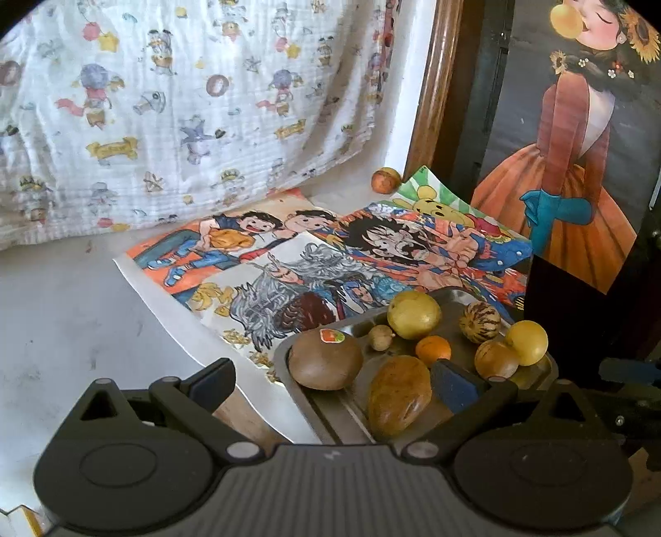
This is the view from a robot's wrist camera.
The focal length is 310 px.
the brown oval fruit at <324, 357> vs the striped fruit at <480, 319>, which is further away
striped fruit
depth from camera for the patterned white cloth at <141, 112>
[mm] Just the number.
291
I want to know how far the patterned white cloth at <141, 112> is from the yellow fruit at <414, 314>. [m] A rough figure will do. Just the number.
0.42
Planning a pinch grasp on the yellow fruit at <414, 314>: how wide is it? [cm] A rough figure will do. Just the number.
5
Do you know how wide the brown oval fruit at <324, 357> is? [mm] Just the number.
62
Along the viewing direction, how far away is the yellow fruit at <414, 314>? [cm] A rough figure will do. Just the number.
32
